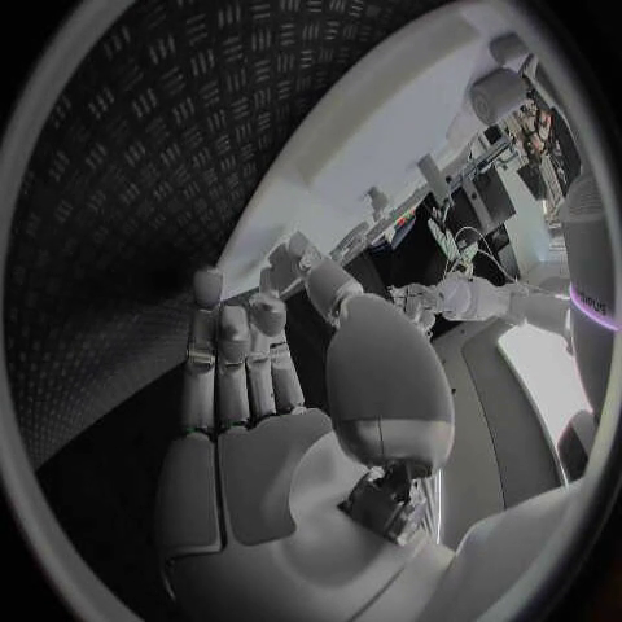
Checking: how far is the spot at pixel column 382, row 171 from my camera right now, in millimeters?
Estimated at 96 mm.
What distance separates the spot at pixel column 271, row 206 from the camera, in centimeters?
Maybe 8.5 cm.
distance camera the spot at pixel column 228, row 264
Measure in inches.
Looks like 4.1 in.
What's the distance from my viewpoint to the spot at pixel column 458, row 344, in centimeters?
Approximately 207.8 cm.
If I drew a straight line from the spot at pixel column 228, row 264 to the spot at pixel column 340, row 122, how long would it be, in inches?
I'd say 3.5 in.
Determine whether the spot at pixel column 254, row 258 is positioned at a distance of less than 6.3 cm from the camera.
Nope.
